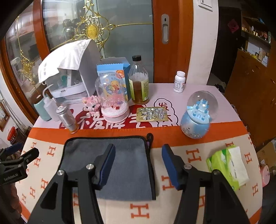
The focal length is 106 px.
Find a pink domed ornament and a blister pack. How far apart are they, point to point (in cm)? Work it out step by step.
Pink domed ornament: at (115, 103), depth ≈ 36.4 cm
Blister pack: at (151, 113), depth ≈ 39.6 cm
Difference in the image plane ≈ 13.8 cm
Depth difference = 39.6 − 36.4 = 3.2 cm
Distance = √(difference in the image plane² + depth difference²) = √(13.8² + 3.2²) = 14.2 cm
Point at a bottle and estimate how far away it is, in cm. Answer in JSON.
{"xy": [138, 83], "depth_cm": 36.1}
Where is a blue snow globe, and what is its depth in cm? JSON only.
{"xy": [196, 119], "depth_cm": 27.5}
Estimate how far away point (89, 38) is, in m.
0.373
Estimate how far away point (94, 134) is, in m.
0.354
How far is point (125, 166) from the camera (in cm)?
26.4
